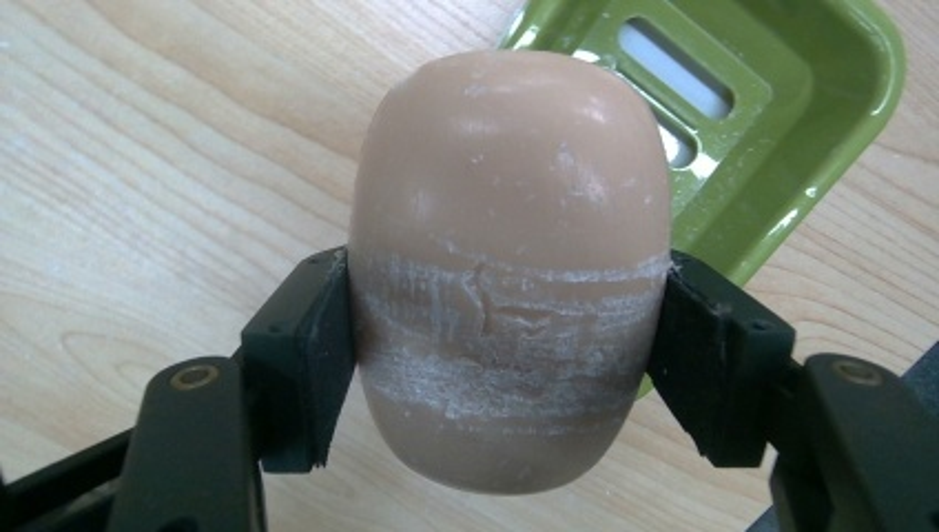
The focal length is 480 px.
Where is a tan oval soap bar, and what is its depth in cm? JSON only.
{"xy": [510, 262], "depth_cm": 7.7}
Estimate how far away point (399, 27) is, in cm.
14.8
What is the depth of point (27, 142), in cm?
15.9
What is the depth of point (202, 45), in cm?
15.0
